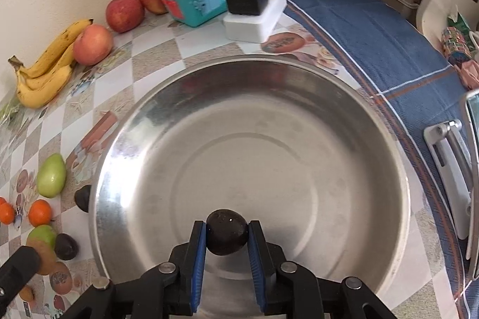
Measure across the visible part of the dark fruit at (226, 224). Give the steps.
True size: about 2.6 cm
Endpoints: (226, 209), (227, 254)
Size in the image = sqrt((227 - 226)^2 + (254 - 209)^2) = 45 px
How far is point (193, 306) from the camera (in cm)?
6.5
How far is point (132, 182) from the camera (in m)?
0.173
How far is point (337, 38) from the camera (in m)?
0.188
